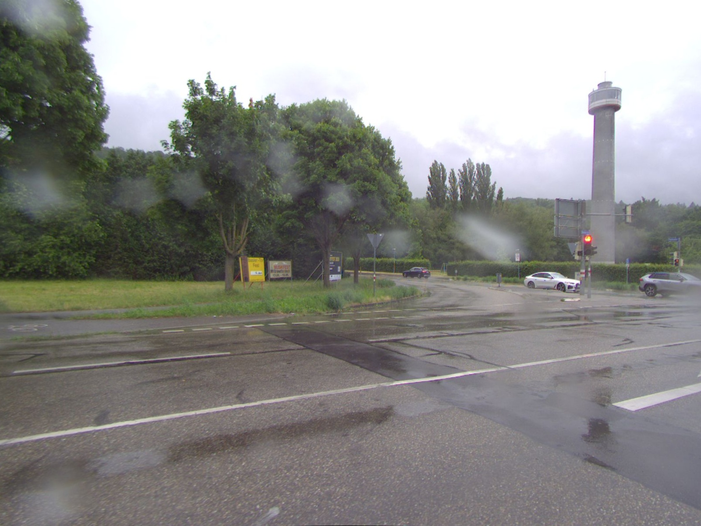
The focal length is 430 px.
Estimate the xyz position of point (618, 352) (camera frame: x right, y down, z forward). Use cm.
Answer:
(469, 151, 751)

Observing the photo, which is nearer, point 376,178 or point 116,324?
point 116,324

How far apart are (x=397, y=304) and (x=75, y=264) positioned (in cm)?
2978

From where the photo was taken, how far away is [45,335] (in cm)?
952

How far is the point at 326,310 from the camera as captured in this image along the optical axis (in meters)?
15.8

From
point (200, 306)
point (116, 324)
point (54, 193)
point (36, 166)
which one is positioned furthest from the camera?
point (54, 193)

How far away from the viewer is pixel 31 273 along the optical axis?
3596 cm

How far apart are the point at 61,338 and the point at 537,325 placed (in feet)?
36.5

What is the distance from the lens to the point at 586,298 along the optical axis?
71.7 feet

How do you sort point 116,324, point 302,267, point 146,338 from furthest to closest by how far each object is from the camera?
point 302,267 → point 146,338 → point 116,324

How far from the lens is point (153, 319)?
12.0 meters

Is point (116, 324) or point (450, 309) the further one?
point (450, 309)

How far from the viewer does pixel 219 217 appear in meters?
18.8

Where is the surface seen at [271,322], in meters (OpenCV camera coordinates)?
(-2.68, 1.95, 14.72)

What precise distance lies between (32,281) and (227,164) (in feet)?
78.9

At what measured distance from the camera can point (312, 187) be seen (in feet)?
82.3

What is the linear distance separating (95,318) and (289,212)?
1444 centimetres

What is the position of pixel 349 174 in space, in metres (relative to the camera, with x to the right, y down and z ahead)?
(-0.05, -4.84, 24.62)

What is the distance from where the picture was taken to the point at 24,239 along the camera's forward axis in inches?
1410

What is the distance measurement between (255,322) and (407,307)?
34.7 feet

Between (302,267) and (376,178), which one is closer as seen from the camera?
(376,178)

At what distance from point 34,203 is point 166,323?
32898 mm

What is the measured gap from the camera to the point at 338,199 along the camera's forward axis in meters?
23.5
